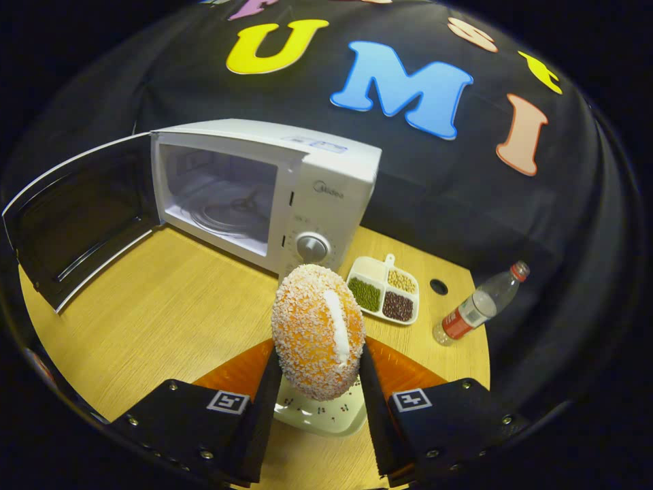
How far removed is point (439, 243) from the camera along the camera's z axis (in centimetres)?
56.0

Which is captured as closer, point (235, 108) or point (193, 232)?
point (193, 232)

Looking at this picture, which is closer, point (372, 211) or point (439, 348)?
point (439, 348)

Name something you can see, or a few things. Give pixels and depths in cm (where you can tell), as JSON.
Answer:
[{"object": "sugar-coated orange bun", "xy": [317, 331], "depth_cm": 11.0}, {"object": "water bottle", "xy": [476, 305]}, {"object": "white microwave", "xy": [317, 197], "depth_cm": 22.1}]

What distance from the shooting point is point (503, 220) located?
0.456 m

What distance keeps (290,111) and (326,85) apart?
0.125 metres

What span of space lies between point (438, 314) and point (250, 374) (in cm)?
43.3

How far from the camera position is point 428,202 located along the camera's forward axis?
51.2cm

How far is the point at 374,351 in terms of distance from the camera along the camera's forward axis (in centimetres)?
11.5

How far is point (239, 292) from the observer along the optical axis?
1.072 feet

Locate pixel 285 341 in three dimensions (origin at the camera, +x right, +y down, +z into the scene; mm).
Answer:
(-23, 63, 111)

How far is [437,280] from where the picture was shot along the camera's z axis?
493mm

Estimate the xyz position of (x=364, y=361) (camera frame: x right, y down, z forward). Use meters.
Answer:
(0.023, 0.076, 0.107)

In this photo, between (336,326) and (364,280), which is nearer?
(336,326)

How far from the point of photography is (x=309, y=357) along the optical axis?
104 mm

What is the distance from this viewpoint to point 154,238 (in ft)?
1.150

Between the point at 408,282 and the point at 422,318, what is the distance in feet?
0.320

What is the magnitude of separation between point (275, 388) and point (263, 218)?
15.18 inches
